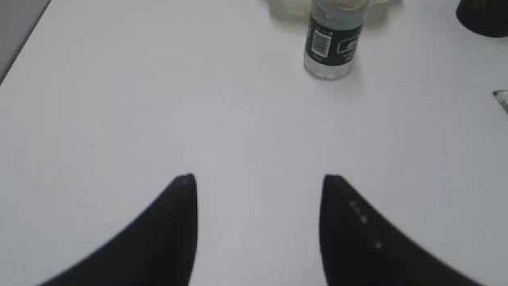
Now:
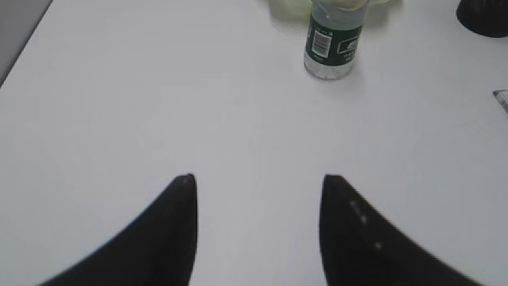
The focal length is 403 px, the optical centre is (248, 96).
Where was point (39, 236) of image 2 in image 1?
[37, 236]
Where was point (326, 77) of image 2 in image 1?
[325, 77]
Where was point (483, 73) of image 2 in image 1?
[483, 73]
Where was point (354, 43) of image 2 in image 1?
[354, 42]
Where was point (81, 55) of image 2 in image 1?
[80, 54]
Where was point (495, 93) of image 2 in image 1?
[494, 93]
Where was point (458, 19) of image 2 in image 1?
[458, 19]
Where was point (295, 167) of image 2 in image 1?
[294, 167]
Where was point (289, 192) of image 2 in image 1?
[288, 193]
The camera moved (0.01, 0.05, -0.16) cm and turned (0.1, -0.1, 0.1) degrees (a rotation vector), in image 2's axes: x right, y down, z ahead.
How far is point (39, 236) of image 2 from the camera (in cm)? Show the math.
In image 1: (37, 236)
Lens distortion: small
Corrected for the turn = (37, 236) rotated by (-0.1, 0.1, -0.1) degrees = (38, 237)
Parallax in x = 38 - 39 = -1 px, too small to triangulate
Depth by eye ≈ 35.1 cm
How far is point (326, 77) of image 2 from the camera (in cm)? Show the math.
In image 1: (325, 77)
Lens distortion: small
Corrected for the turn = (325, 77) rotated by (-0.1, 0.1, -0.1) degrees = (326, 78)
Parallax in y = 78 - 77 = 1 px, too small to triangulate
Depth by eye ≈ 47.6 cm
